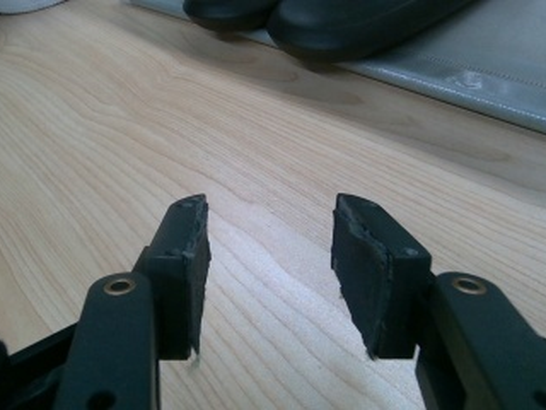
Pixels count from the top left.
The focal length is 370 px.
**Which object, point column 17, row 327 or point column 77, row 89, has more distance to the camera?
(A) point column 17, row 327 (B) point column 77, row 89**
(B)

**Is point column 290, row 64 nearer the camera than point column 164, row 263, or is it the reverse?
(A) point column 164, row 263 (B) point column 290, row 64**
(A)

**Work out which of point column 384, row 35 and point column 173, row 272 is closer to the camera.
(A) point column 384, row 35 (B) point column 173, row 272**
(B)

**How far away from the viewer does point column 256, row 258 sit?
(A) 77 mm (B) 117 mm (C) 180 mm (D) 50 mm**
(C)

